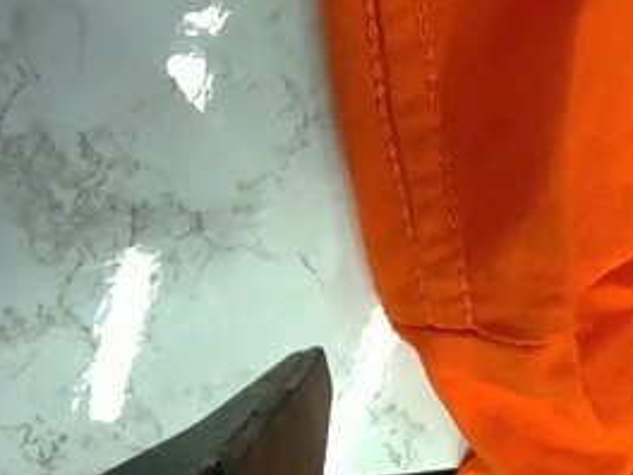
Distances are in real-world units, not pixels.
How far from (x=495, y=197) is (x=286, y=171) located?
0.035 m

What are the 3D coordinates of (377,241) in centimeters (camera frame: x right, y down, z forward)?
(1.1, 0.1, 16.5)

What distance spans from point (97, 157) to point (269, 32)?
32 millimetres

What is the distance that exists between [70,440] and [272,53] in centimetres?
8.5

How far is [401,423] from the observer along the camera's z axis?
0.707 feet

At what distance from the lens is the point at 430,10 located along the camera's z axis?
14.1 cm

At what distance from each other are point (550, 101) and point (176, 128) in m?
0.059

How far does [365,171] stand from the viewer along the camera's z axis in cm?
15.7

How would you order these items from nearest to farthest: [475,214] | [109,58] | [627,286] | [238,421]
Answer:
[238,421]
[109,58]
[475,214]
[627,286]

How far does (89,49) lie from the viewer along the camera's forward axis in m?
0.136

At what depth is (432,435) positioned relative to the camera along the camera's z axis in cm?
22.2

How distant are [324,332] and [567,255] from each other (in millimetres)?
52

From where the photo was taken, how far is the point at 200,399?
188mm

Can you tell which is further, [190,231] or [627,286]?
[627,286]

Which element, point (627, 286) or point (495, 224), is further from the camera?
point (627, 286)

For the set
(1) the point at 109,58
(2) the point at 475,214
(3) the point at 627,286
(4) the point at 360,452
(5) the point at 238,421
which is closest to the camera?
(5) the point at 238,421

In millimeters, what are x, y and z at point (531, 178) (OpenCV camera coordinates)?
(36, -10, 155)

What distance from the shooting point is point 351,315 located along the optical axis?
187 millimetres

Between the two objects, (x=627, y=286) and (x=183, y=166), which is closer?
(x=183, y=166)

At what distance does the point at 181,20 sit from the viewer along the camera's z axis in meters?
0.138

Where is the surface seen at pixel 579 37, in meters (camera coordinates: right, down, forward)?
(0.041, -0.032, 0.144)

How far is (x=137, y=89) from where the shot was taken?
14.3 cm

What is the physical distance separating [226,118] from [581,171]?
64mm
